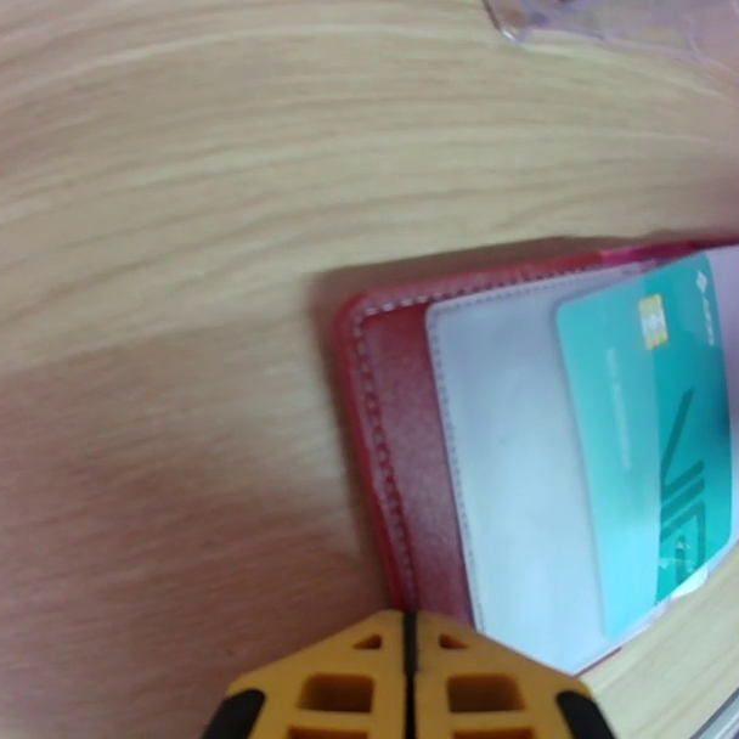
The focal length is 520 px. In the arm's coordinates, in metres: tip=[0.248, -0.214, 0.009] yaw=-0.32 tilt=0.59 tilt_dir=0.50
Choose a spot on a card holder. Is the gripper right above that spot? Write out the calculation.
Card holder: pixel (423, 348)
Spot straight below the gripper: (405, 621)
Gap right in the picture ≈ 0.000 m
Gap up in the picture ≈ 0.055 m
Picture right, in the arm's axes = (cos(yaw), sin(yaw)) = (cos(-0.32), sin(-0.32)) = (0.949, -0.315)
Picture up, in the arm's axes = (-sin(yaw), cos(yaw)) = (0.315, 0.949)
Move = gap right · picture right + gap up · picture up = 0.000 · (0.949, -0.315) + 0.055 · (0.315, 0.949) = (0.017, 0.052) m
Target = tip + move = (0.248, -0.214) + (0.017, 0.052) = (0.265, -0.162) m
Length of the move = √(0.017² + 0.052²) = 0.055 m
Lined up (within 0.02 m)? 0.055 ≥ 0.02, so no
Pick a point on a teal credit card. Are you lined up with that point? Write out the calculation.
Teal credit card: pixel (643, 339)
Spot straight below the gripper: (405, 621)
Gap right in the picture ≈ 0.055 m
Gap up in the picture ≈ 0.057 m
Picture right, in the arm's axes = (cos(yaw), sin(yaw)) = (cos(-0.32), sin(-0.32)) = (0.949, -0.315)
Picture up, in the arm's axes = (-sin(yaw), cos(yaw)) = (0.315, 0.949)
Move = gap right · picture right + gap up · picture up = 0.055 · (0.949, -0.315) + 0.057 · (0.315, 0.949) = (0.070, 0.037) m
Target = tip + move = (0.248, -0.214) + (0.070, 0.037) = (0.318, -0.177) m
Length of the move = √(0.070² + 0.037²) = 0.079 m
Lined up (within 0.02 m)? 0.079 ≥ 0.02, so no
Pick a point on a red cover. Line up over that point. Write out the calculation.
Red cover: pixel (379, 329)
Spot straight below the gripper: (405, 621)
Gap right in the picture ≈ -0.007 m
Gap up in the picture ≈ 0.058 m
Picture right, in the arm's axes = (cos(yaw), sin(yaw)) = (cos(-0.32), sin(-0.32)) = (0.949, -0.315)
Picture up, in the arm's axes = (-sin(yaw), cos(yaw)) = (0.315, 0.949)
Move = gap right · picture right + gap up · picture up = -0.007 · (0.949, -0.315) + 0.058 · (0.315, 0.949) = (0.012, 0.057) m
Target = tip + move = (0.248, -0.214) + (0.012, 0.057) = (0.260, -0.157) m
Length of the move = √(0.012² + 0.057²) = 0.058 m
Lined up to begin with (within 0.02 m)? 0.058 ≥ 0.02, so no
